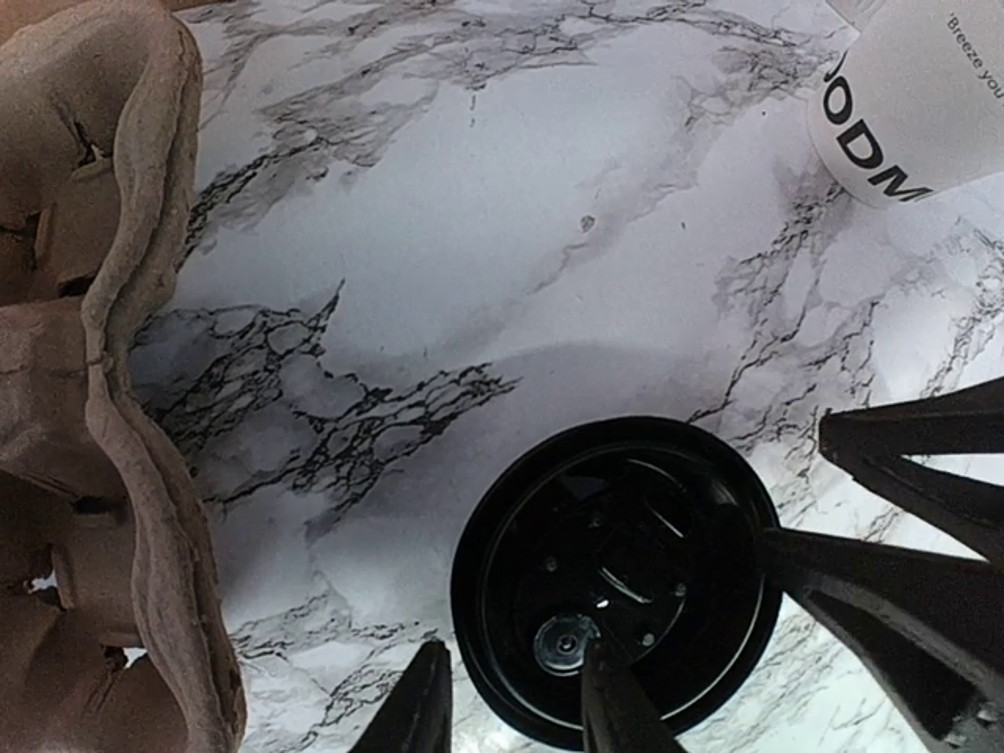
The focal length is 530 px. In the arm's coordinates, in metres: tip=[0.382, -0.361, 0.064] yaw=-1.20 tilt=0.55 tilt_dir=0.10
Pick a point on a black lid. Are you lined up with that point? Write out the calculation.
Black lid: at (620, 573)
Spot straight below the gripper: (500, 620)
Error right in the picture ≈ 0.032 m
Error up in the picture ≈ 0.008 m
Picture right, in the arm's axes = (cos(yaw), sin(yaw)) = (cos(-1.20), sin(-1.20)) = (0.362, -0.932)
Picture up, in the arm's axes = (-sin(yaw), cos(yaw)) = (0.932, 0.362)
Move = error right * picture right + error up * picture up = 0.032 * (0.362, -0.932) + 0.008 * (0.932, 0.362) = (0.019, -0.027) m
New position = tip + move = (0.382, -0.361) + (0.019, -0.027) = (0.401, -0.388) m
Length of the move = sqrt(0.019^2 + (-0.027)^2) = 0.033 m
Lined up (within 0.02 m)? 0.033 >= 0.02, so no
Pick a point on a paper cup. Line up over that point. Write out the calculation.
Paper cup: at (910, 102)
Spot straight below the gripper: (500, 620)
Error right in the picture ≈ 0.133 m
Error up in the picture ≈ 0.146 m
Picture right, in the arm's axes = (cos(yaw), sin(yaw)) = (cos(-1.20), sin(-1.20)) = (0.362, -0.932)
Picture up, in the arm's axes = (-sin(yaw), cos(yaw)) = (0.932, 0.362)
Move = error right * picture right + error up * picture up = 0.133 * (0.362, -0.932) + 0.146 * (0.932, 0.362) = (0.184, -0.071) m
New position = tip + move = (0.382, -0.361) + (0.184, -0.071) = (0.566, -0.432) m
Length of the move = sqrt(0.184^2 + (-0.071)^2) = 0.197 m
Lined up before the move (within 0.02 m)? 0.197 >= 0.02, so no
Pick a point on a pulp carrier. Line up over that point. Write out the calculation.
Pulp carrier: at (94, 392)
Spot straight below the gripper: (500, 620)
Error right in the picture ≈ -0.086 m
Error up in the picture ≈ 0.052 m
Picture right, in the arm's axes = (cos(yaw), sin(yaw)) = (cos(-1.20), sin(-1.20)) = (0.362, -0.932)
Picture up, in the arm's axes = (-sin(yaw), cos(yaw)) = (0.932, 0.362)
Move = error right * picture right + error up * picture up = -0.086 * (0.362, -0.932) + 0.052 * (0.932, 0.362) = (0.017, 0.099) m
New position = tip + move = (0.382, -0.361) + (0.017, 0.099) = (0.399, -0.262) m
Length of the move = sqrt(0.017^2 + 0.099^2) = 0.100 m
Lined up before the move (within 0.02 m)? 0.100 >= 0.02, so no
